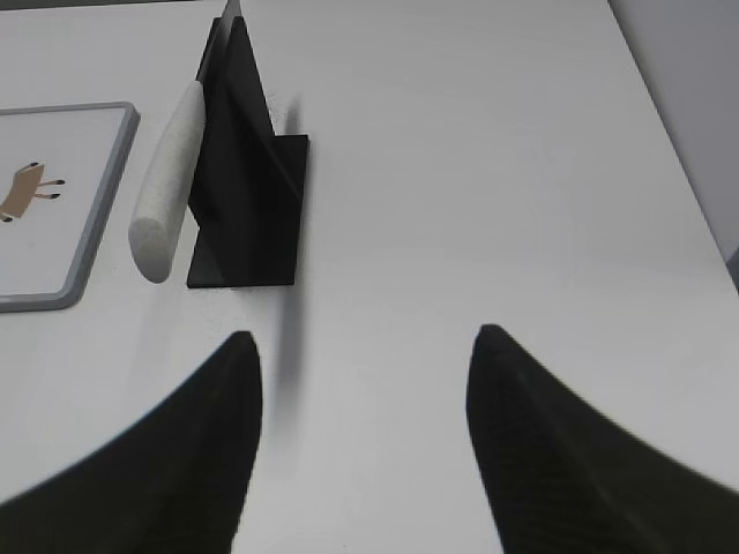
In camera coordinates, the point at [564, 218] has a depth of 42.3 centimeters.
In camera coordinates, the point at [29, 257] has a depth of 42.6 centimeters.
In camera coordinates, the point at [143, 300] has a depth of 40.5 centimeters.
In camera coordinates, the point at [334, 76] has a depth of 54.1 centimeters.
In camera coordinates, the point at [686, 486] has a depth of 6.6 centimeters.
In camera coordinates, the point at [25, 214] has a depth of 45.3 centimeters.
